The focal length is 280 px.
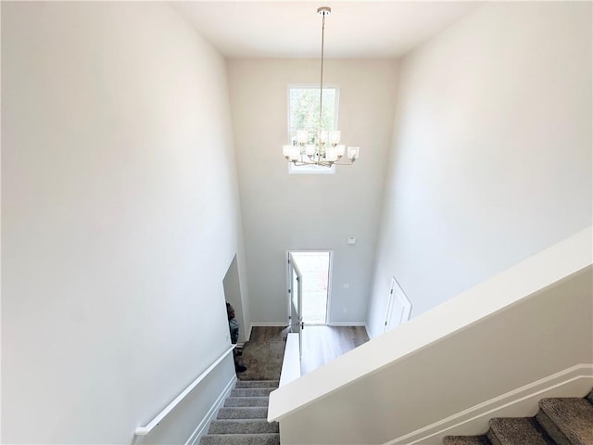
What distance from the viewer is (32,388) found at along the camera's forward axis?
1.02m

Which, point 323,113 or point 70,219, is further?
point 323,113

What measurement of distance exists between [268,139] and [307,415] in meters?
4.07

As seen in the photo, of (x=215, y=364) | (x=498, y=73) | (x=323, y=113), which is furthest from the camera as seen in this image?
(x=323, y=113)

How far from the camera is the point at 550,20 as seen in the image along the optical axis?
172 centimetres

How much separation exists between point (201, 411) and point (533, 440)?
2.61m

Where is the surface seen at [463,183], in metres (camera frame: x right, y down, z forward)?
(1.60, -0.38, 2.64)

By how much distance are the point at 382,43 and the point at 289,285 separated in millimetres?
4445

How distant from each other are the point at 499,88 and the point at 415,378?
7.33 ft

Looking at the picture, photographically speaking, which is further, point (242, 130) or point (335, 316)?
point (335, 316)

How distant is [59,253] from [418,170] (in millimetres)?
3714

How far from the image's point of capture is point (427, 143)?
3.42m

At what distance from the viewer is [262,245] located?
5.52 meters

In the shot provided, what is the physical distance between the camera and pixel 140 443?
1.70 m

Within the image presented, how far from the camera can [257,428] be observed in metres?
2.55

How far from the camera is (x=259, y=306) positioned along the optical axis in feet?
19.7

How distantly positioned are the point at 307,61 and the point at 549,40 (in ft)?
10.4

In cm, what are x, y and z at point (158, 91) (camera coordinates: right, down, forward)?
(-103, -98, 207)

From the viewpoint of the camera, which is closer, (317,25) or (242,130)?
(317,25)

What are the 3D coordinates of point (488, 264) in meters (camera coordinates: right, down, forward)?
(1.59, 0.35, 2.29)

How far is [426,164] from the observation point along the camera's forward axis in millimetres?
3426

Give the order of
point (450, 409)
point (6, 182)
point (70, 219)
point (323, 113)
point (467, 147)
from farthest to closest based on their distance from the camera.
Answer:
point (323, 113) → point (467, 147) → point (450, 409) → point (70, 219) → point (6, 182)

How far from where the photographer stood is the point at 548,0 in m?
1.74
